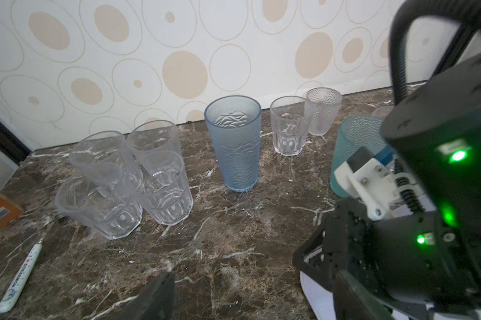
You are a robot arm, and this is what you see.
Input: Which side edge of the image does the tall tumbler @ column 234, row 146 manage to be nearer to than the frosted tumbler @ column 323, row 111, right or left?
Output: left
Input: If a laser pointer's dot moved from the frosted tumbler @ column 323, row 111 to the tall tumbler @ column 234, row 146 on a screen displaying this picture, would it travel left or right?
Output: left
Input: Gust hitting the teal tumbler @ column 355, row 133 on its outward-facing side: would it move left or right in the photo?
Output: left
